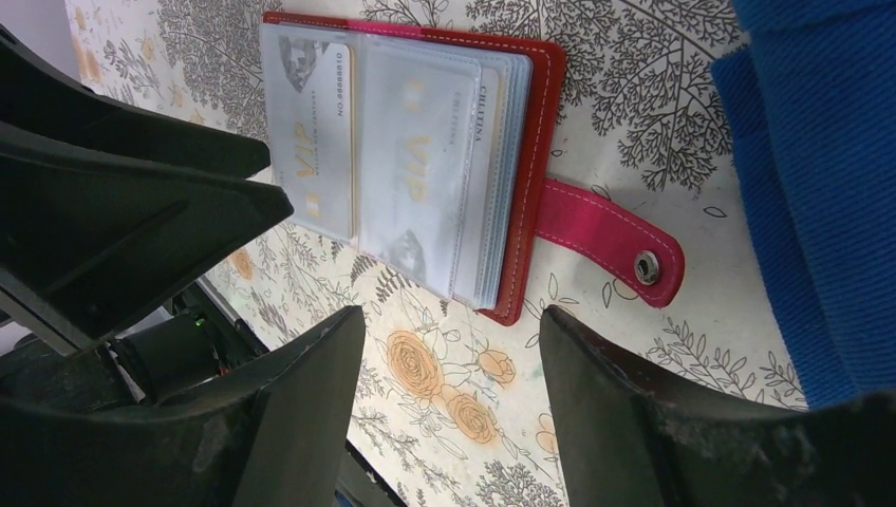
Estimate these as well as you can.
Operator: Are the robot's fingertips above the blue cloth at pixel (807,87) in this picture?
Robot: no
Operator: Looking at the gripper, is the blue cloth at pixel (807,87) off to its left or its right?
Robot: right
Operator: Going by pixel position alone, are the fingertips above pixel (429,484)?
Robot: yes
